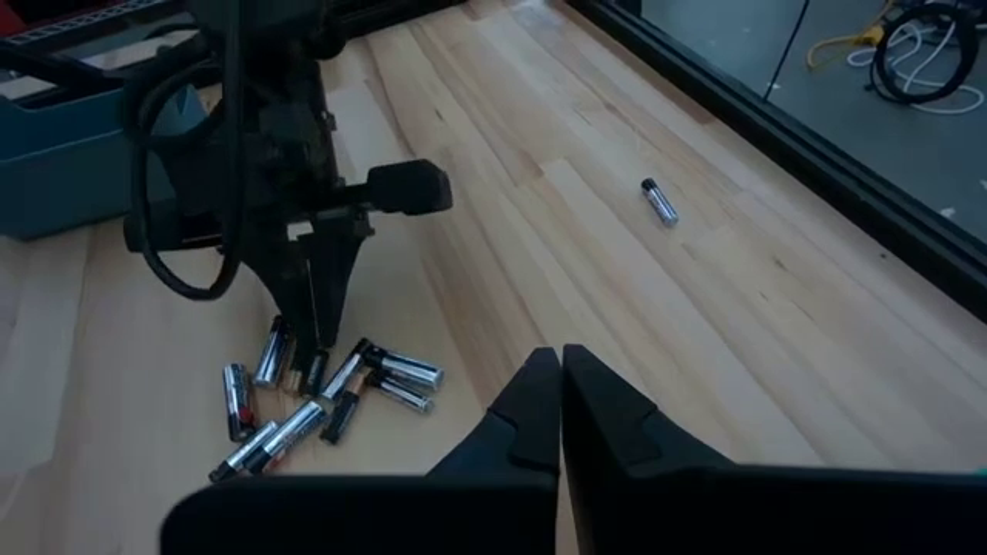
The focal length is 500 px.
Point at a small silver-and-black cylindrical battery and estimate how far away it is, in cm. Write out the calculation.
Position in the image: (355, 361)
Edge pixels: (326, 398), (369, 341)
Size in pixels = √((369 - 326)² + (398 - 341)²) = 71 px
Real size ≈ 4.1 cm
Depth = focal length × real size / size in pixels = 500 × 4.1 / 71 = 28.9 cm
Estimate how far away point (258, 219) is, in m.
0.27
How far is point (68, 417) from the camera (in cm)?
31.8
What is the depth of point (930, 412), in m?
0.25
